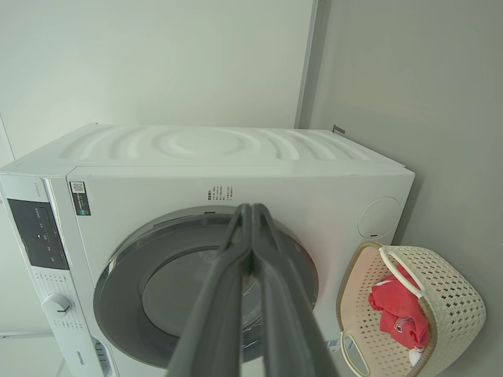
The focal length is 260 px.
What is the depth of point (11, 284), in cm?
106.5
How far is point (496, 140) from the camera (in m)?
0.39
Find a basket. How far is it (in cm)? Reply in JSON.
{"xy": [448, 299], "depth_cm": 35.9}
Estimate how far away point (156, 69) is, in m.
0.85
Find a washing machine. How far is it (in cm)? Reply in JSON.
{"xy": [122, 197], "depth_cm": 41.0}
